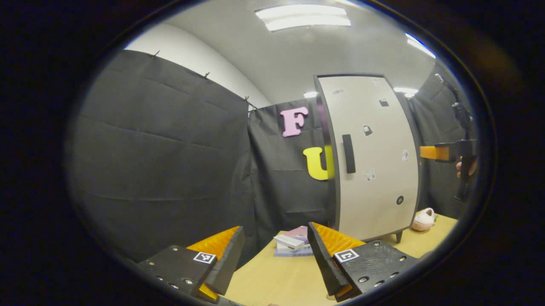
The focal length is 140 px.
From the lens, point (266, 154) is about 48.5 inches away.
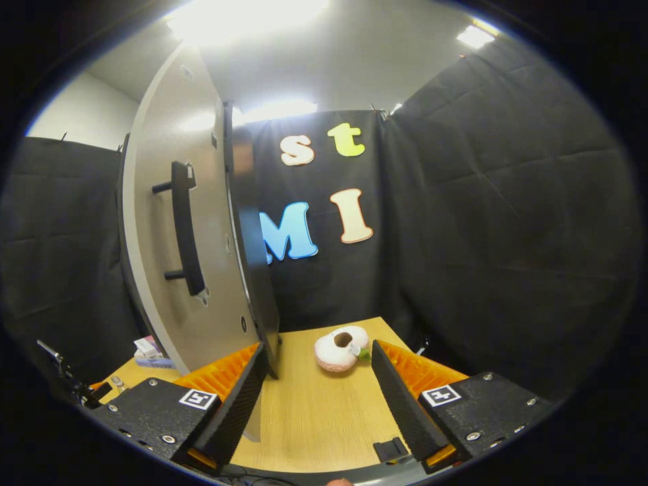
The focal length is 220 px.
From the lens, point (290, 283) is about 38.3 inches away.
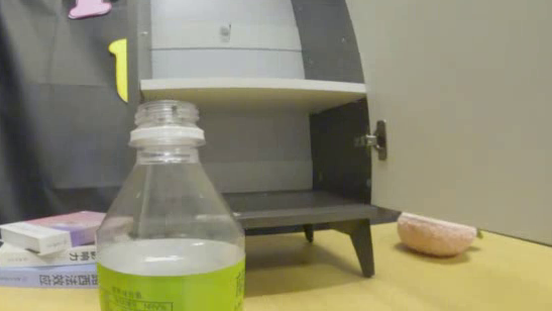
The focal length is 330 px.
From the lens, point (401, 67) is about 16.3 inches away.
